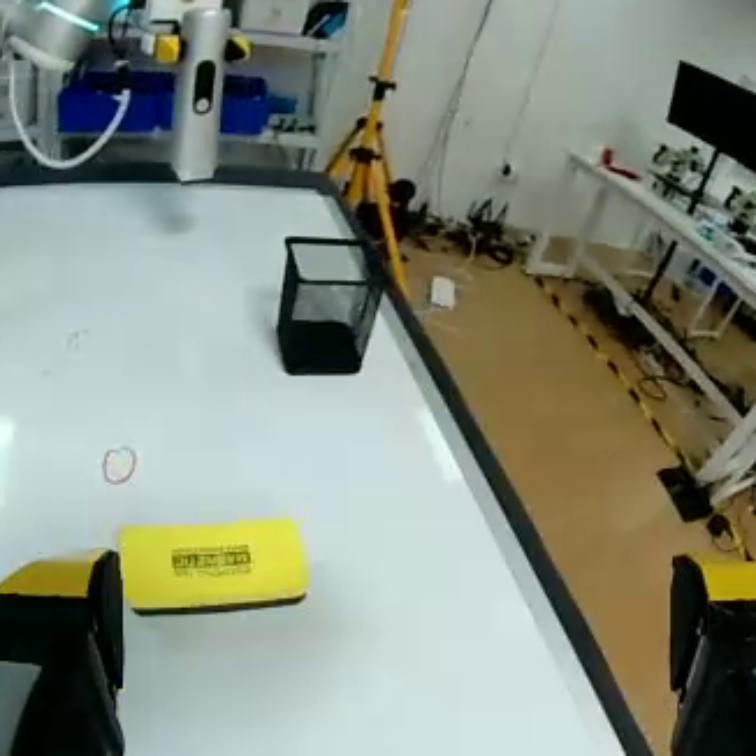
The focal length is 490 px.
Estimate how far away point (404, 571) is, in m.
0.297
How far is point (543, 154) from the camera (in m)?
2.852
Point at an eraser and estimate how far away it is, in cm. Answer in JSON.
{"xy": [214, 564], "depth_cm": 24.0}
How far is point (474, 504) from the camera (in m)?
0.355
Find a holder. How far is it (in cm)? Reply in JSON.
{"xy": [325, 304], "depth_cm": 38.4}
